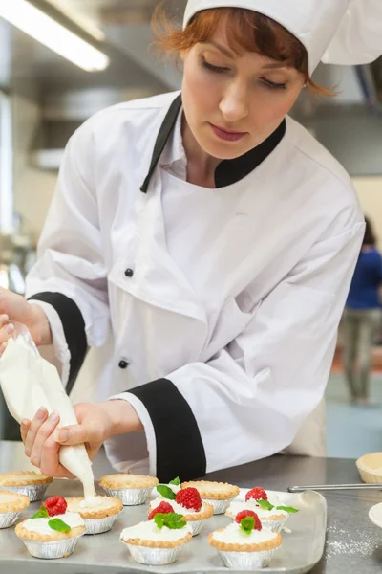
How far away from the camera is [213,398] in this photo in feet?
4.37

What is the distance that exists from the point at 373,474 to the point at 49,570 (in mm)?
655

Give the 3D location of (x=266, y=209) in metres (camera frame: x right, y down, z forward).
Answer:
(0.14, -0.15, 1.44)

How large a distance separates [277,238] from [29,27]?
2.34 meters

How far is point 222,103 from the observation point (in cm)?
121

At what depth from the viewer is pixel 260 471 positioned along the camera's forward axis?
1.45 metres

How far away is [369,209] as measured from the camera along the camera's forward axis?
417 inches

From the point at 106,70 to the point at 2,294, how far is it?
3873 millimetres

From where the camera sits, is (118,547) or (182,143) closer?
(118,547)

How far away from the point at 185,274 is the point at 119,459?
0.37 meters

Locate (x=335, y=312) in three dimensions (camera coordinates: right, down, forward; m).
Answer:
(0.27, 0.05, 1.41)

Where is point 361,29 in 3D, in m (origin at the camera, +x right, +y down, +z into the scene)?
(0.31, -0.47, 1.41)

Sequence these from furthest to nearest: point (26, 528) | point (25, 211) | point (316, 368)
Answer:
point (25, 211) > point (316, 368) > point (26, 528)

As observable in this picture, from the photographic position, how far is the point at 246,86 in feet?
3.96

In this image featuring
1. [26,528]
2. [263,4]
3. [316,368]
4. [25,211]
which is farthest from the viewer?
[25,211]

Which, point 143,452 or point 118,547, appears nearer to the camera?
point 118,547

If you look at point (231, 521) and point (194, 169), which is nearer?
point (231, 521)

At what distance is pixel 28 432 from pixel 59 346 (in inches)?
12.4

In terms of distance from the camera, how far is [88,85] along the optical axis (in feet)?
17.2

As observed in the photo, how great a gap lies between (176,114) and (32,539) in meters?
0.89

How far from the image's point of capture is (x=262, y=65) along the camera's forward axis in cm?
119

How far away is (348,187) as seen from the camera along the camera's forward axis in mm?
1464

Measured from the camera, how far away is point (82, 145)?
5.19 feet
